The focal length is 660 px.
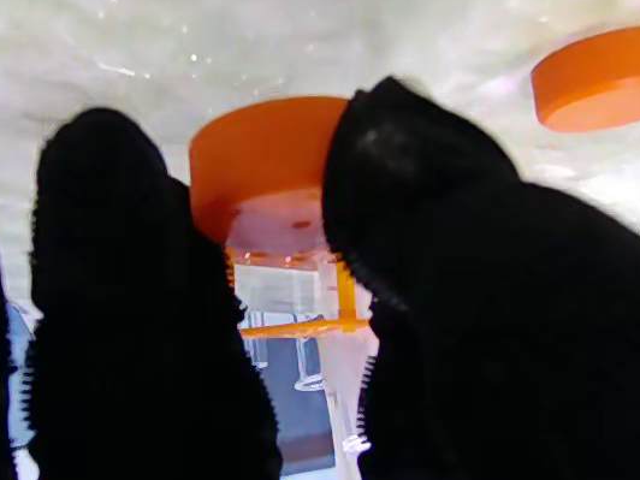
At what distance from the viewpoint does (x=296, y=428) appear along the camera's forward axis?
124.6 cm

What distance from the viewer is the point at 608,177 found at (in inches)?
11.90

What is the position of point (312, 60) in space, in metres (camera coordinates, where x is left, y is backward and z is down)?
(0.003, -0.158, -0.041)

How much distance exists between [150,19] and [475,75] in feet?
0.281

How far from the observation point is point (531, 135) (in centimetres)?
23.3

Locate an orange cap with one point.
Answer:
[271,167]

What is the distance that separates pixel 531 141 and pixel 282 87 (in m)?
0.106

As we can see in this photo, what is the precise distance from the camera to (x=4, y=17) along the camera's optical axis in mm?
123

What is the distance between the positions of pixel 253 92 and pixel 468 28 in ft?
0.175

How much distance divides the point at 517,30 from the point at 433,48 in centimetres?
1.8

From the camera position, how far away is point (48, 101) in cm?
16.3

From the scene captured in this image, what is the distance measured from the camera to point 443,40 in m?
0.156

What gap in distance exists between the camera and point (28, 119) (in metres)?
0.172

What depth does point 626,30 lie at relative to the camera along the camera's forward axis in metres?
0.160

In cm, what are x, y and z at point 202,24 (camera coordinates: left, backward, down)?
(2.4, -13.5, -4.3)
